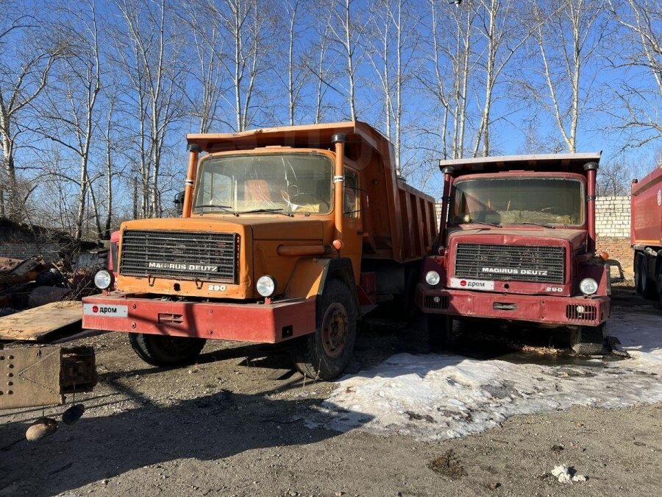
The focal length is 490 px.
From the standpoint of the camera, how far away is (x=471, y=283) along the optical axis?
20.7 feet

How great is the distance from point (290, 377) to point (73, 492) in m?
2.63

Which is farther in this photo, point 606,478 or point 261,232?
point 261,232

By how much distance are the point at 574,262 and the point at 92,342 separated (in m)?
6.63

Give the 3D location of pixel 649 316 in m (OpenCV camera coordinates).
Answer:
(6.35, 1.35, 9.85)

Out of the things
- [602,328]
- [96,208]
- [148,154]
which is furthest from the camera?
[148,154]

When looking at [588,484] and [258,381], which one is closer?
[588,484]

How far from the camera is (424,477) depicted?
10.9 feet

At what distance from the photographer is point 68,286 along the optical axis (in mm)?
10336

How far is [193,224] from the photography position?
15.8 feet

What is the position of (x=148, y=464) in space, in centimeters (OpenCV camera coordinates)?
(-130, 154, 351)

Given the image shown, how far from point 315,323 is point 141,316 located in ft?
5.58

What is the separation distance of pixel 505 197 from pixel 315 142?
3.06 m

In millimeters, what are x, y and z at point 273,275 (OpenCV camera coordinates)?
(-573, 270, 4898)

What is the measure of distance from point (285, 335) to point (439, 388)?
168 cm

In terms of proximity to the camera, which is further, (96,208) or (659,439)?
(96,208)

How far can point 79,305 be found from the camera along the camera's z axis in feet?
25.7

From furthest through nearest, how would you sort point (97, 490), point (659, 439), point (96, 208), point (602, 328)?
point (96, 208)
point (602, 328)
point (659, 439)
point (97, 490)

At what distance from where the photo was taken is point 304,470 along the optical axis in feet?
11.3

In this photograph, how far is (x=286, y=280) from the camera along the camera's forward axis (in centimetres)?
513

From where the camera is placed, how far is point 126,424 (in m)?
4.24

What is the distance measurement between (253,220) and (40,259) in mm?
8506

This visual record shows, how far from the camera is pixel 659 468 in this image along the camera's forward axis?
3463mm
